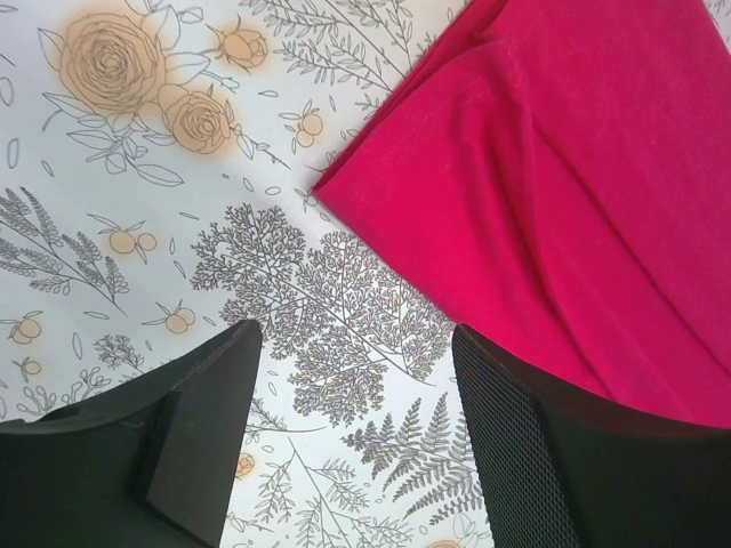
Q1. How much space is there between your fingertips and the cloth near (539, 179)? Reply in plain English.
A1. Distance from the fingertips to the cloth near (539, 179): 162 mm.

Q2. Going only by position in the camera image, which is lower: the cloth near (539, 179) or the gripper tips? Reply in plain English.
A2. The gripper tips are lower in the camera image.

